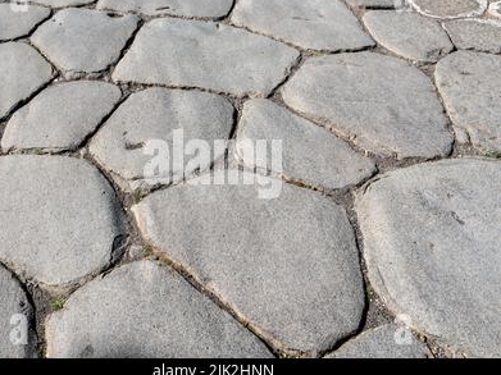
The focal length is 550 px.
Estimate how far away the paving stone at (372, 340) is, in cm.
127.1
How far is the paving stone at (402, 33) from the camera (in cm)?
238.3
